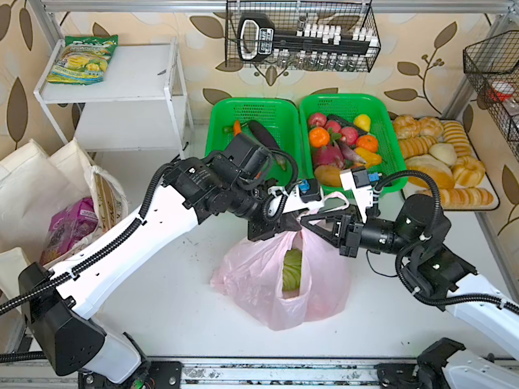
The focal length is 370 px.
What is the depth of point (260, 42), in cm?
85.8
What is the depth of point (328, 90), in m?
1.173
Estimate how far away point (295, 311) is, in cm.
64.8
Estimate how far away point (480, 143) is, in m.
1.124
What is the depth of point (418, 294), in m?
0.581
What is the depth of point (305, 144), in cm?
104.9
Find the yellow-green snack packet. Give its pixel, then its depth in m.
(83, 60), 0.854 m
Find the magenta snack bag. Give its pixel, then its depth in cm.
(79, 219), 83.8 cm
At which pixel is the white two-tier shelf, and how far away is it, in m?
(141, 101), 0.825 m
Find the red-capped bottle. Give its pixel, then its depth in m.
(502, 91), 0.821 m
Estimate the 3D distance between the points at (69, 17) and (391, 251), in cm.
96.5
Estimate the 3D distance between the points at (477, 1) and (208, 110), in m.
0.783
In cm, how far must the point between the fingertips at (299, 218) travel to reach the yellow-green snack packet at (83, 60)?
61.1
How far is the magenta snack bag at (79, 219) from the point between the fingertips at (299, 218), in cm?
50.7
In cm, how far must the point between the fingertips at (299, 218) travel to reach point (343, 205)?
8.1
